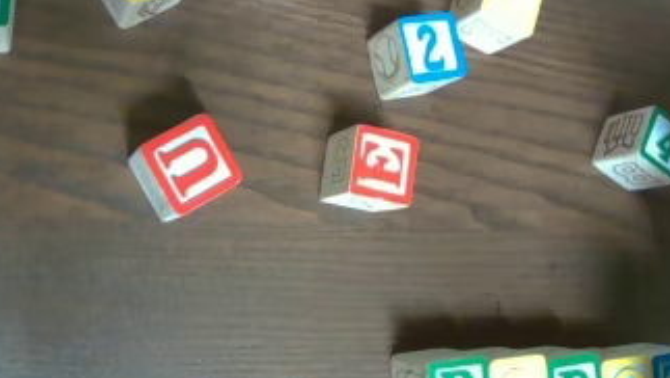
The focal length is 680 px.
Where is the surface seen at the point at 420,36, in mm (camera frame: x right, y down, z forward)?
(36, -66, 298)

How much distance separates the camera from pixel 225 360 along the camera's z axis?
0.27 meters

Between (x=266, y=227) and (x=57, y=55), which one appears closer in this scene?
(x=57, y=55)

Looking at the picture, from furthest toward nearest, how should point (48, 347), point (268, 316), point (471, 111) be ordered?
point (471, 111)
point (268, 316)
point (48, 347)

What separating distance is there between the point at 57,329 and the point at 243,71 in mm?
132

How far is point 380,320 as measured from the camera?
30.7 cm

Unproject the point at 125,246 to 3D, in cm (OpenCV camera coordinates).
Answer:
(-8.4, 2.3, 26.2)

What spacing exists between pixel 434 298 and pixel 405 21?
0.13m

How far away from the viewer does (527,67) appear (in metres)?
0.36

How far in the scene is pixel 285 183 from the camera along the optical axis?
0.29 metres

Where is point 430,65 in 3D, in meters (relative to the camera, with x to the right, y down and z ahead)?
(0.040, -0.053, 0.298)

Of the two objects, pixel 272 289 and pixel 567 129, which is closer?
pixel 272 289

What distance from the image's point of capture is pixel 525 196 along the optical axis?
350 mm

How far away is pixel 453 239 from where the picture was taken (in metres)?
0.33

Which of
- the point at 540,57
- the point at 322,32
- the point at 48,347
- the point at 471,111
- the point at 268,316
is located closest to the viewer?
the point at 48,347

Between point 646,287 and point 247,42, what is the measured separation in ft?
0.81

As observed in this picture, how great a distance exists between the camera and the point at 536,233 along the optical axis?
350 millimetres

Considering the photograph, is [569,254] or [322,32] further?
[569,254]

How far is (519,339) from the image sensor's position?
33.8cm

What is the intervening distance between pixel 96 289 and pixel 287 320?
8.1 cm

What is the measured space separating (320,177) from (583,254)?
15.1cm

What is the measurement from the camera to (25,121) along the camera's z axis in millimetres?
251

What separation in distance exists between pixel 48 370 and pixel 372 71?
0.627 feet
